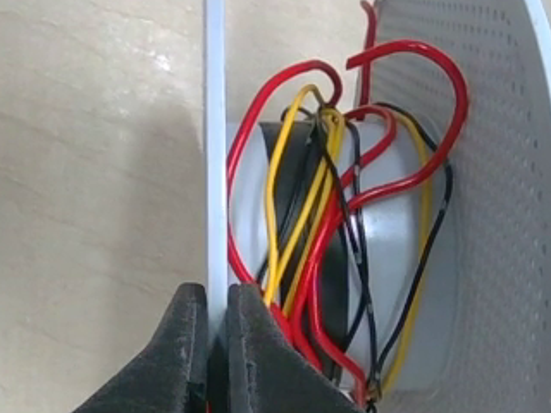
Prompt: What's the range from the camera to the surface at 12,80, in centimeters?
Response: Approximately 31.7cm

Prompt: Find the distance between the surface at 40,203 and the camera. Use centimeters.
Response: Approximately 31.2cm

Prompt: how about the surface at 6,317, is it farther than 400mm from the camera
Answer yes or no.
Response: No

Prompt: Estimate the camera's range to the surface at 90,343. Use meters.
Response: Approximately 0.309m

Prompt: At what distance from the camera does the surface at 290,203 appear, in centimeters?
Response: Approximately 19.0cm

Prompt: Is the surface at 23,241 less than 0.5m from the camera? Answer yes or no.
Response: Yes

